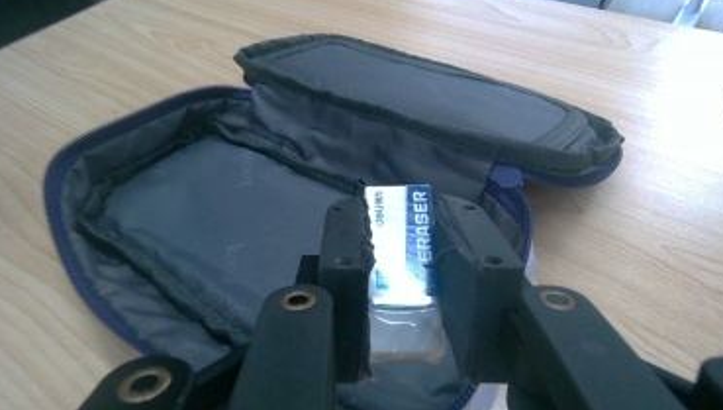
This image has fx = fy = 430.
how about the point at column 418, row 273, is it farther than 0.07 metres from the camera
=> yep
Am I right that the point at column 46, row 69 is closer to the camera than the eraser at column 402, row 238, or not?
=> nope
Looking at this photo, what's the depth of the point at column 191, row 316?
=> 0.176 metres
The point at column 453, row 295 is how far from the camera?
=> 0.082 metres
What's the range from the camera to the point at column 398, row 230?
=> 0.098 metres
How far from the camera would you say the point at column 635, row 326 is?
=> 0.172 metres
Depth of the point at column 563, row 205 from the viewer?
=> 0.215 metres
